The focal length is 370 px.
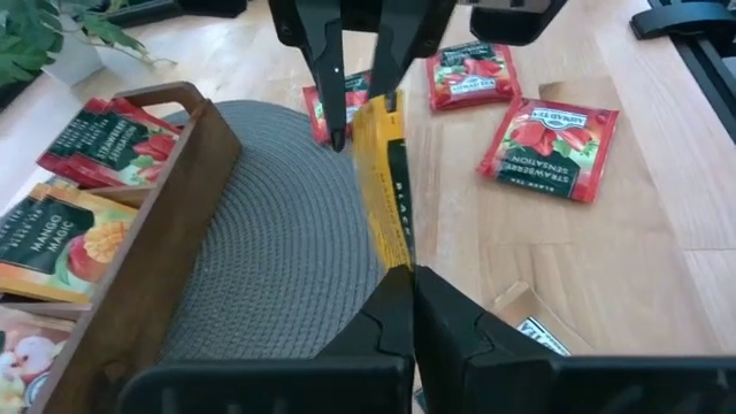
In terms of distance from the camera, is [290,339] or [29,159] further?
[29,159]

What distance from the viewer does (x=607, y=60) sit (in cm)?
26.5

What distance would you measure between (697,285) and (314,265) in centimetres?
19.1

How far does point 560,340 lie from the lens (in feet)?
0.55

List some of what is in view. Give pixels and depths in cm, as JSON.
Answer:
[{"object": "grey woven mat", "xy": [276, 240], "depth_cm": 24.2}]

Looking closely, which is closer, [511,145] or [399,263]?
[399,263]

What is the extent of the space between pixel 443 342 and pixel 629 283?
152mm

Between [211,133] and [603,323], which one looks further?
[211,133]

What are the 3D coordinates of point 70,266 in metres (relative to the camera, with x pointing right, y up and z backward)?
(-0.169, -0.031, -0.207)

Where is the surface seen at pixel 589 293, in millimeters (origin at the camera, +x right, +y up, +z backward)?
(105, -40, -177)

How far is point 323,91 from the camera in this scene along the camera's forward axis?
0.491 ft

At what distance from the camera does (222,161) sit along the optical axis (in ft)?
0.93

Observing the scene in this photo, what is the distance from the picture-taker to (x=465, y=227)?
215 millimetres

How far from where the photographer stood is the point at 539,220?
206mm

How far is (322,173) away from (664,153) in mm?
211

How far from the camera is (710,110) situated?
0.723 feet

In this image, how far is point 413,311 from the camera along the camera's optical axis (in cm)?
8.3

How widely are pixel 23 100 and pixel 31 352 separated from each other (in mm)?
469
